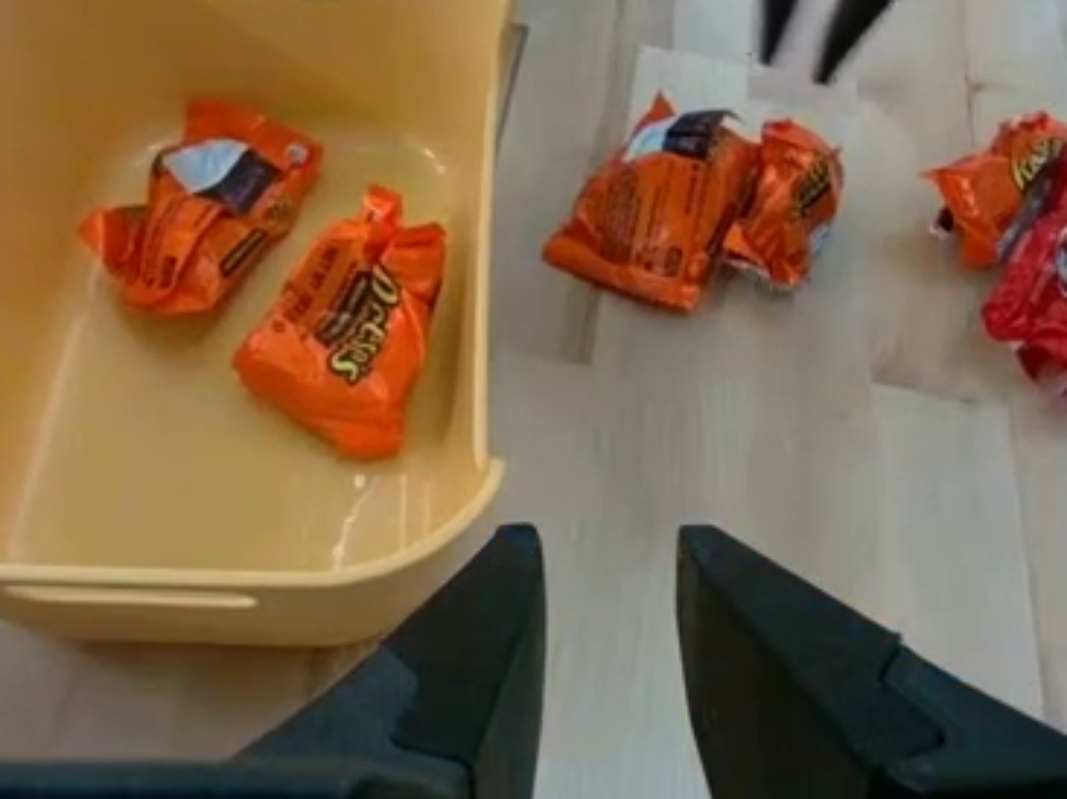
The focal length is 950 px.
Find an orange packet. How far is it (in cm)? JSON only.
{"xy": [327, 363], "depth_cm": 25.4}
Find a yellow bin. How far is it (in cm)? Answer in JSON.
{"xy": [10, 447], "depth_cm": 25.2}
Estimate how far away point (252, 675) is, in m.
0.234
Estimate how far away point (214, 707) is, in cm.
23.0
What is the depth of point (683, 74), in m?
0.365
